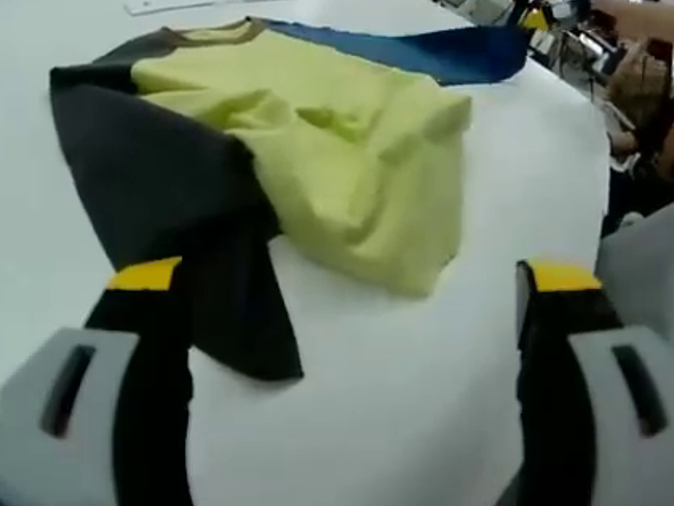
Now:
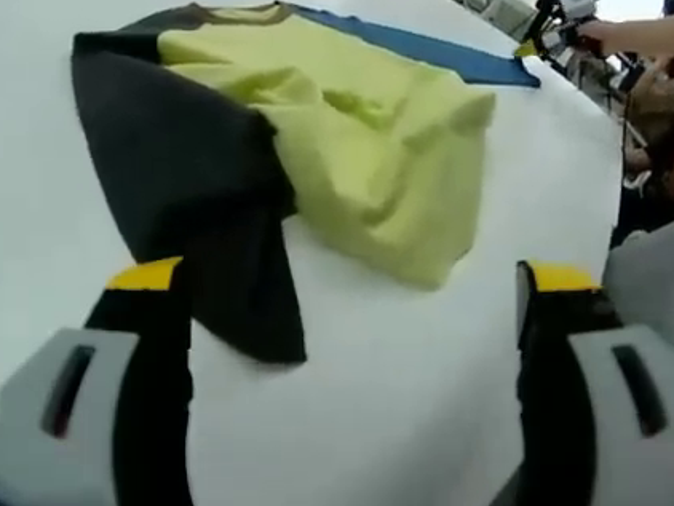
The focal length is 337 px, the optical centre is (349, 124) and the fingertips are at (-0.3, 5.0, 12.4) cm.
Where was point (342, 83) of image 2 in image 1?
[317, 99]
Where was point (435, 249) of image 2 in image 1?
[417, 259]
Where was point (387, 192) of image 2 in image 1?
[366, 209]
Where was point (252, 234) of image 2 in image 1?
[239, 255]
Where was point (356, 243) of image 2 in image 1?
[342, 259]
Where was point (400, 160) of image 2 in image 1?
[377, 175]
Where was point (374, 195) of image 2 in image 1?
[354, 214]
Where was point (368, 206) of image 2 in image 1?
[348, 225]
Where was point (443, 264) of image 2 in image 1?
[430, 271]
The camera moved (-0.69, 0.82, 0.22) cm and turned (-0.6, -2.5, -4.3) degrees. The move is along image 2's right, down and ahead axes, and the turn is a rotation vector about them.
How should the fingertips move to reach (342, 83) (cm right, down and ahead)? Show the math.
Match in image 1: (317, 99)
Lens distortion: too large to triangulate
Depth by eye ≈ 31.3 cm
Right of the camera = (x - centre x) · depth / focal length = (342 - 349) · 31.3 / 337 = -0.7 cm
Down from the camera = (y - centre y) · depth / focal length = (83 - 124) · 31.3 / 337 = -3.8 cm
From the fingertips = (right, down, depth) - fingertips = (-0.7, -3.8, 31.3) - (-0.3, 5.0, 12.4) = (-0.4, -8.8, 18.9) cm
Between the fingers? no
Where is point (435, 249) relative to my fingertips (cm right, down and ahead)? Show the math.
Match in image 1: (417, 259)
Lens distortion: small
Without the rotation = (417, 259) rotated by (0.6, 2.5, 4.3) degrees = (422, 261)
Parallax in x = 422 - 435 = -13 px
Pixels from centre = 422 - 349 = 73 px
Depth = (focal length · move right - pixels from centre · move ahead) / parallax = (337 · (-0.69) - 73 · 0.22) / (-13) = (-232.53 - 16.06) / (-13) = -248.59 / (-13) = 19.1 cm
Right of the camera ≈ 5.3 cm
Down from the camera ≈ 7.7 cm
From the fingertips = (right, down, depth) - fingertips = (5.3, 7.7, 19.1) - (-0.3, 5.0, 12.4) = (5.6, 2.7, 6.7) cm
Between the fingers? no
